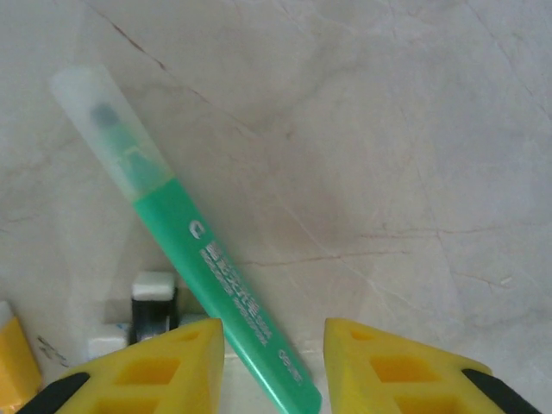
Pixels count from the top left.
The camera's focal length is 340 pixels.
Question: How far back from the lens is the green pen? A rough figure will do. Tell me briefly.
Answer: Roughly 0.10 m from the viewpoint.

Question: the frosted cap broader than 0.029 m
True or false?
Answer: false

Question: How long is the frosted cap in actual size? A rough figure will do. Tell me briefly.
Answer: Looks like 0.04 m.

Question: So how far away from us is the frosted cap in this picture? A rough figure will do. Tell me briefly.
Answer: Roughly 0.10 m.

